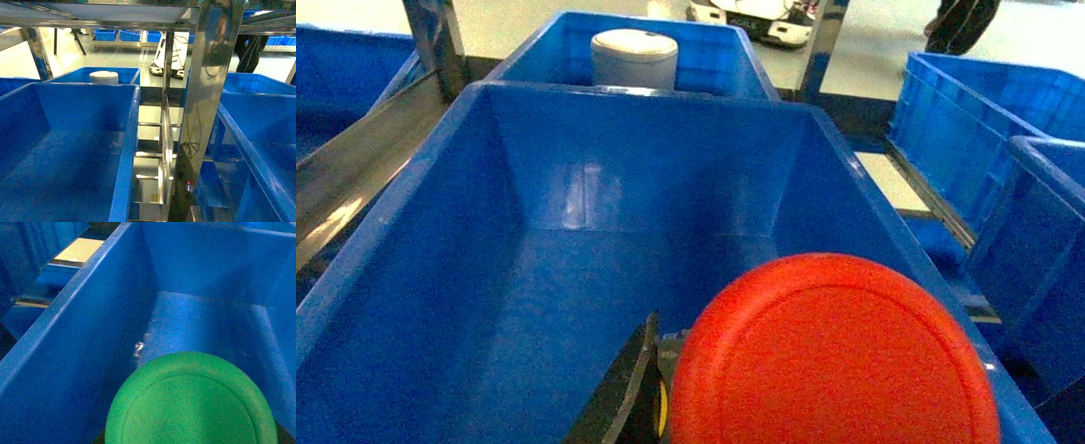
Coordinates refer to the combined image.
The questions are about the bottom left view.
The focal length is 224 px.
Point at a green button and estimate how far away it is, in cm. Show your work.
Position in the image: (190, 411)
Edge pixels: (110, 408), (269, 408)
Apparent size = 269 - 110 = 159 px
True size ~ 4.9 cm
Depth = focal length * true size / apparent size = 224 * 4.9 / 159 = 6.9 cm
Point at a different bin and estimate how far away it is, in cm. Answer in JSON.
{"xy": [52, 336], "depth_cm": 18.9}
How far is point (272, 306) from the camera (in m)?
0.503
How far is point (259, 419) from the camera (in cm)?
6.4
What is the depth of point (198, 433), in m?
0.062
